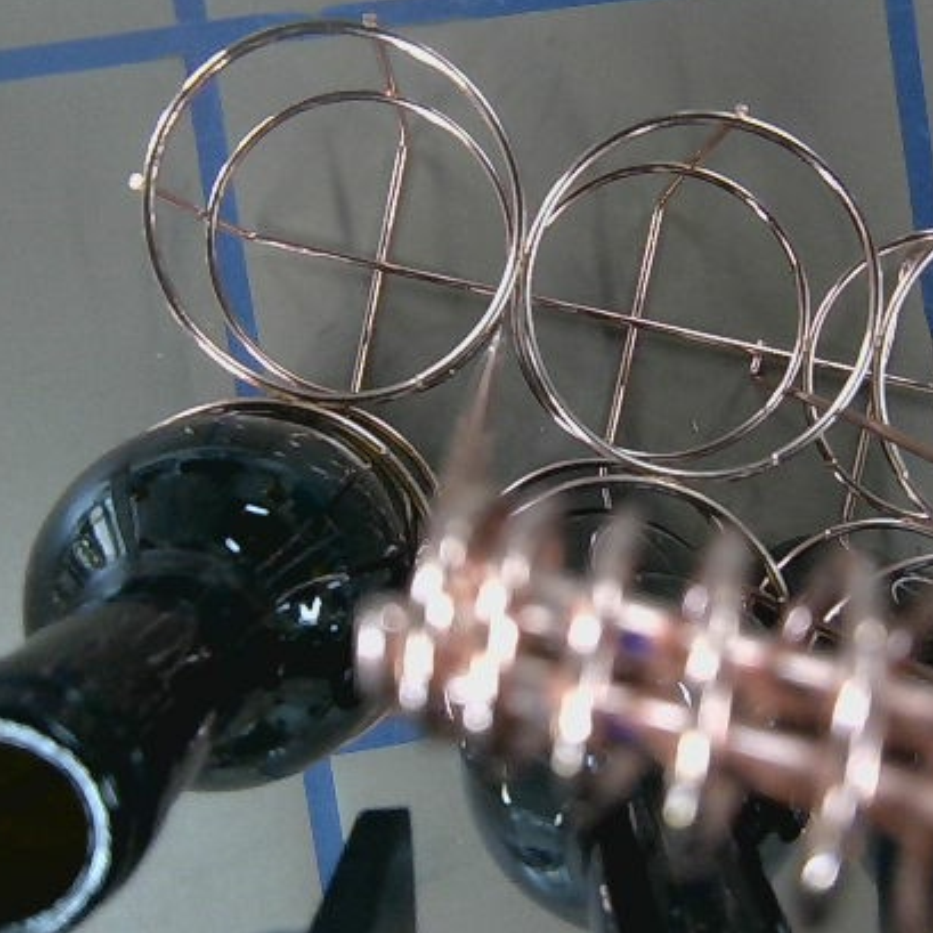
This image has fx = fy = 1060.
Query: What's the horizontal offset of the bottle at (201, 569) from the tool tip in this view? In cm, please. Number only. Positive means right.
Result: -6.6
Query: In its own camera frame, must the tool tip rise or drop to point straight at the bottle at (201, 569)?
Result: up
